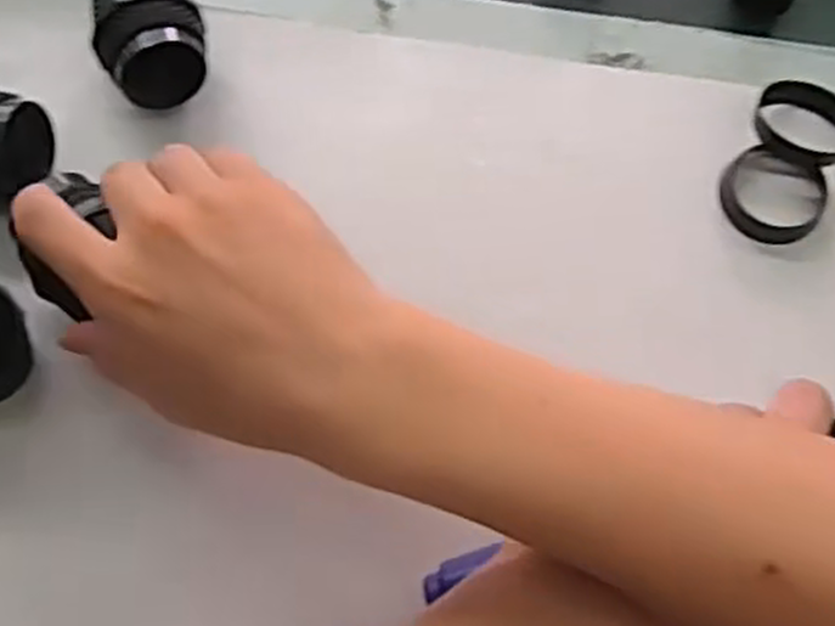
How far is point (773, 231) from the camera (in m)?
0.400
